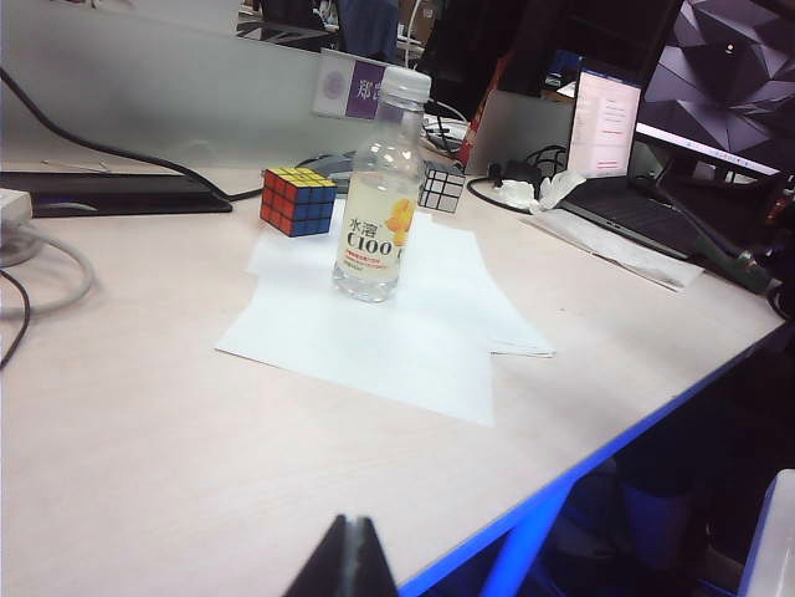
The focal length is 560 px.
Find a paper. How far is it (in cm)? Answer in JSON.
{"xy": [644, 261], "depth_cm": 86.4}
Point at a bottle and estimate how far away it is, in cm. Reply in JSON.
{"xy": [388, 173], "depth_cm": 47.2}
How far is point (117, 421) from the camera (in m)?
0.321
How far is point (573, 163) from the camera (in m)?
1.055
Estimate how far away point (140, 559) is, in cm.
25.4
